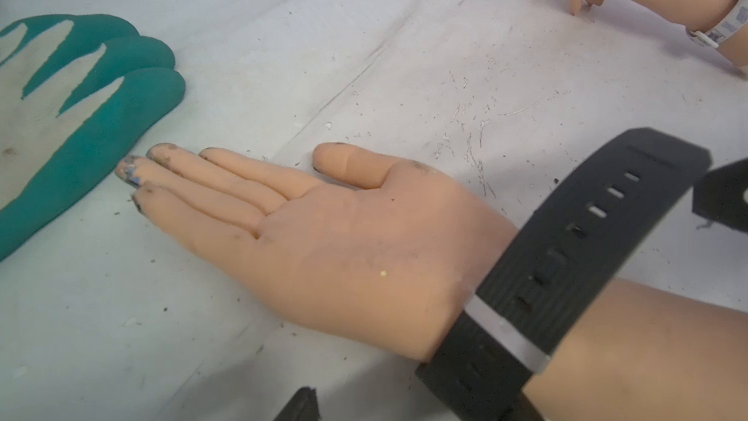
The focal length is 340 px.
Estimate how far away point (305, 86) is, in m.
0.219
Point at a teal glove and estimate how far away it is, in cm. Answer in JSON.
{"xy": [48, 106], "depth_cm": 15.8}
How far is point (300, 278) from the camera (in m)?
0.107
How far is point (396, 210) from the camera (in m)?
0.127
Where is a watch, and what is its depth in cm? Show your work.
Pixel: (606, 206)
Opposite edges: (446, 404), (667, 134)
Size in the image = √((667 - 446)² + (404 - 134)²) = 349 px
Physical size ≈ 8.8 cm
Distance from the camera = focal length · physical size / size in the image = 340 · 8.8 / 349 = 8.6 cm
